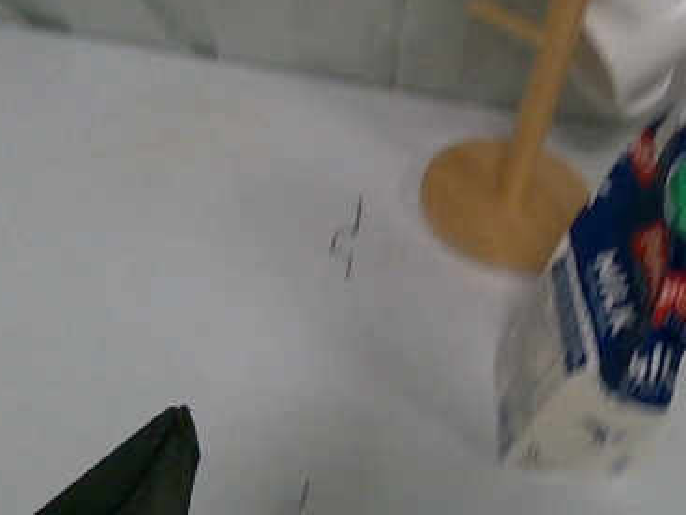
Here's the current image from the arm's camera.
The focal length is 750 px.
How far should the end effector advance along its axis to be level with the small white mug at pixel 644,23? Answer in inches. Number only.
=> 13.7
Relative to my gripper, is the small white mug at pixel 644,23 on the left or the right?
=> right
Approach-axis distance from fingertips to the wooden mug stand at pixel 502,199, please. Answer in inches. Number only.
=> 15.2
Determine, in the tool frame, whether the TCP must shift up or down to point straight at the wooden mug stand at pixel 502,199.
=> down
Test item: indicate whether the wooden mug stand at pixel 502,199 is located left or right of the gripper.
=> right
